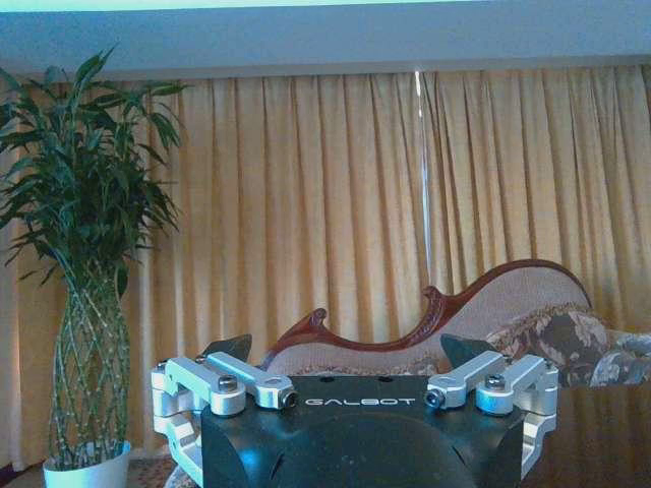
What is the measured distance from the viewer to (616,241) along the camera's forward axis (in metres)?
2.596

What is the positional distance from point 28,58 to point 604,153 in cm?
346.3

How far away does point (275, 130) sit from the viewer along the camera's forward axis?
2537 millimetres

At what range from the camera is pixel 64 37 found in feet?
6.309

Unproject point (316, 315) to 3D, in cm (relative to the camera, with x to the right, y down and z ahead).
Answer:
(-5.3, 32.0, 192.2)

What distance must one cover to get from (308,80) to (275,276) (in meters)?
1.270

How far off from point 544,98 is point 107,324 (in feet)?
9.541

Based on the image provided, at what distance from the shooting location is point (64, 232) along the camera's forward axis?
167.5cm

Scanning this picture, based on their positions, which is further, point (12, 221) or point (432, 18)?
point (12, 221)

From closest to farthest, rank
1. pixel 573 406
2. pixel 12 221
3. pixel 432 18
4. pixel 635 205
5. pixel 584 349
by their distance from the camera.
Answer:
1. pixel 573 406
2. pixel 584 349
3. pixel 432 18
4. pixel 12 221
5. pixel 635 205

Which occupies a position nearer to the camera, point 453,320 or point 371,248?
point 453,320

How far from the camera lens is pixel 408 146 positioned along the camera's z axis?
255.4 cm

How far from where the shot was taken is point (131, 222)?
1.757 meters

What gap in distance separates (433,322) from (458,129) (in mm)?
1353

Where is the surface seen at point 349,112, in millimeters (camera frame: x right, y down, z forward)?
(138, -877, 2565)

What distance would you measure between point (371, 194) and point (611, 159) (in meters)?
1.630

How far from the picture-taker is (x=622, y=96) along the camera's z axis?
267.3 centimetres

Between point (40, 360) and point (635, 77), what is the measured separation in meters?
4.234

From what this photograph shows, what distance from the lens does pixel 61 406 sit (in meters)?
1.698

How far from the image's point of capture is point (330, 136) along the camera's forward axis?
2544mm

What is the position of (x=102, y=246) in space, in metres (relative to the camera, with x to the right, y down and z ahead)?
(-0.995, -0.010, 1.753)

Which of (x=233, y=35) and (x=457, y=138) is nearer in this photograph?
(x=233, y=35)

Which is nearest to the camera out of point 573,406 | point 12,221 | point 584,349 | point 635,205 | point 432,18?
point 573,406
